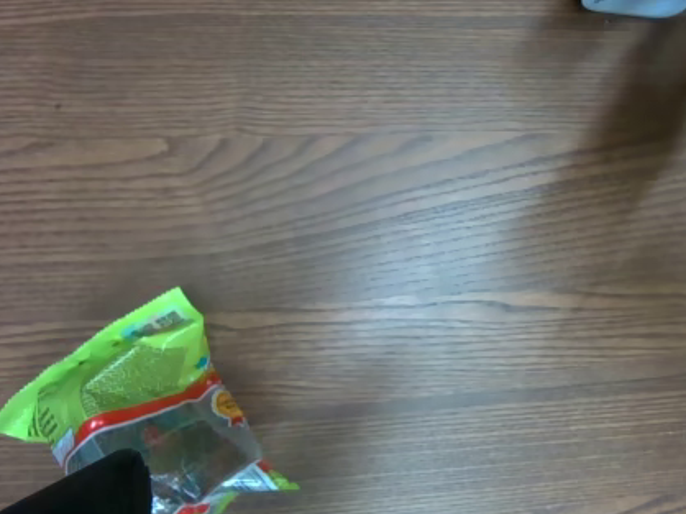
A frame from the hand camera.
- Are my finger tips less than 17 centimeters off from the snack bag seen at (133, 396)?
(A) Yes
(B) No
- (B)
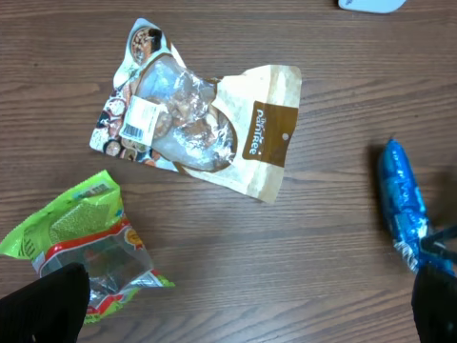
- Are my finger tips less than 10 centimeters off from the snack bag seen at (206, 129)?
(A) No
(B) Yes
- (A)
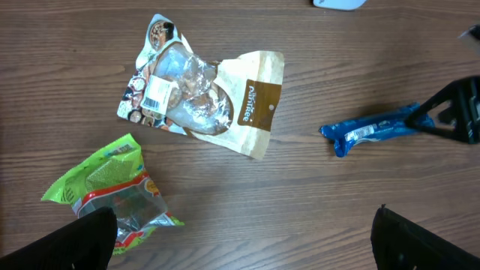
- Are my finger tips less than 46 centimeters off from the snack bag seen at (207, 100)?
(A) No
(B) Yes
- (B)
